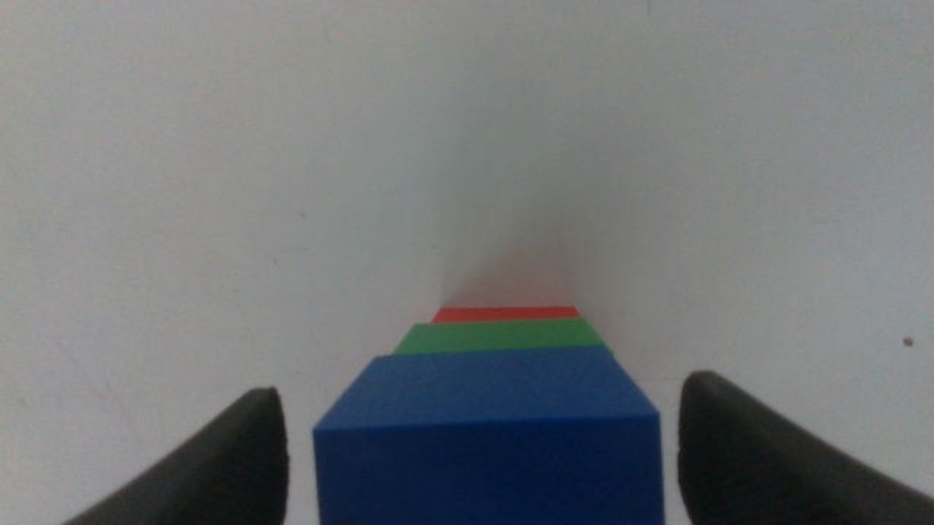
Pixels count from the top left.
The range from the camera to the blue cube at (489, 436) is 12 cm.
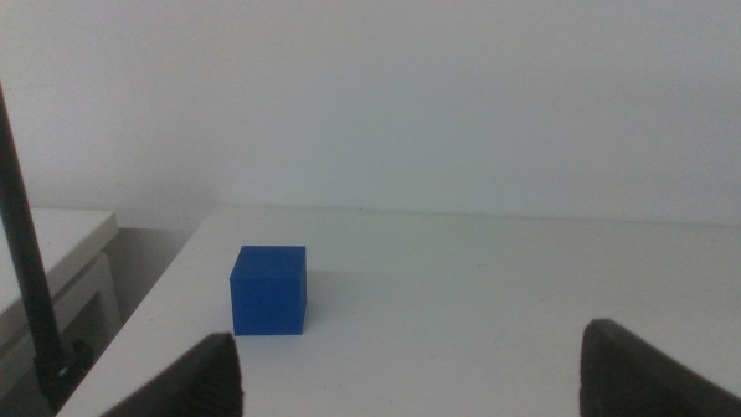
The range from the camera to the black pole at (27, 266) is 44 cm.
